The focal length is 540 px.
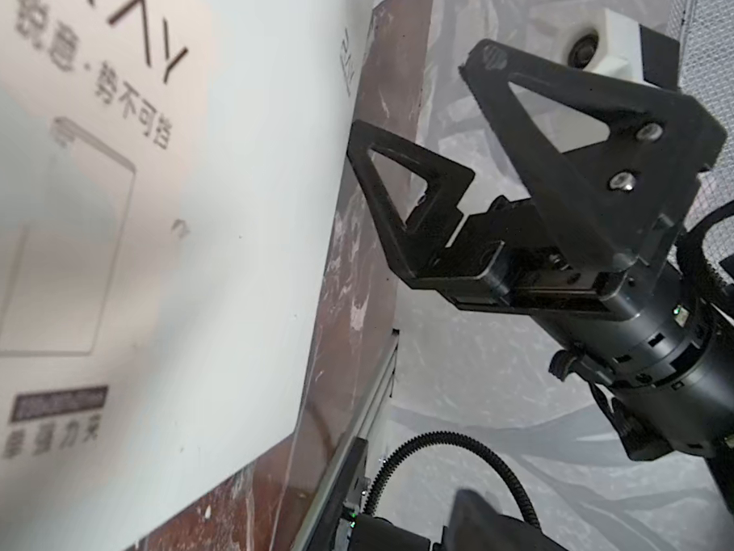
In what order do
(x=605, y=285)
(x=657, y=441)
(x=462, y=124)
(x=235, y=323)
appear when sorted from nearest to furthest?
1. (x=235, y=323)
2. (x=605, y=285)
3. (x=657, y=441)
4. (x=462, y=124)

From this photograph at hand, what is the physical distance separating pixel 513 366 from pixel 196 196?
616 mm

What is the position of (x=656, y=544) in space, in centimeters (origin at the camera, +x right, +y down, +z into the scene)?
(28.8, 25.8, 69.8)

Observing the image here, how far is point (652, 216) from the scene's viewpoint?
20.3 cm

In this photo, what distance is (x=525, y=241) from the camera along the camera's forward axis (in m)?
0.268

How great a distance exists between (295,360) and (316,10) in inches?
5.04

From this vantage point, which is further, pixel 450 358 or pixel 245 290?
pixel 450 358

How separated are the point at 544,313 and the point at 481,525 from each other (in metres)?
0.178

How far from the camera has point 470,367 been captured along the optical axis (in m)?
0.691

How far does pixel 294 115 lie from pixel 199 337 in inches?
2.95

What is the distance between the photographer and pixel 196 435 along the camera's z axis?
139 mm

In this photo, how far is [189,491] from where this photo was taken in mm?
143

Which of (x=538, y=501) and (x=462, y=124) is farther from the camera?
(x=538, y=501)

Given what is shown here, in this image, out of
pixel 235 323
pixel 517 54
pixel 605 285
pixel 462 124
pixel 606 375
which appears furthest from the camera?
pixel 462 124

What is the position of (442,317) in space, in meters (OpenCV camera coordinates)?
(0.080, 0.042, 0.684)

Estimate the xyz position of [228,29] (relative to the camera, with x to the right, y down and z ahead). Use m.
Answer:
(-0.028, -0.047, 0.105)

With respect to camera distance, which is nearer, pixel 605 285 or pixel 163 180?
pixel 163 180

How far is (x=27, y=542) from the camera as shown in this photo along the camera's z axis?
0.251 ft

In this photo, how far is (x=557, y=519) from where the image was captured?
71.3 cm

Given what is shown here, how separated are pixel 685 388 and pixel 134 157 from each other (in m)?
0.265

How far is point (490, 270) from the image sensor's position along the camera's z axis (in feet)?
0.855

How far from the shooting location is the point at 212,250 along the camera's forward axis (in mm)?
120

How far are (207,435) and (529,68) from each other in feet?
0.512
